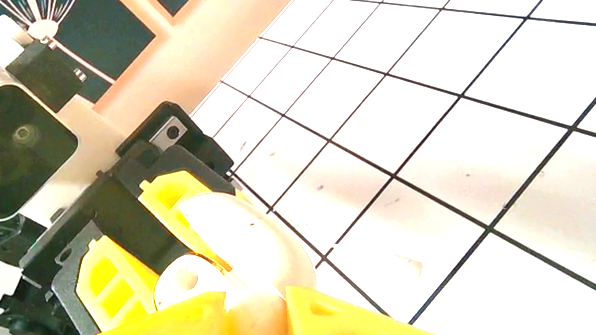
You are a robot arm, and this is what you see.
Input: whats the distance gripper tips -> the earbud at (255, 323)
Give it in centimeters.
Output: 0.3 cm.
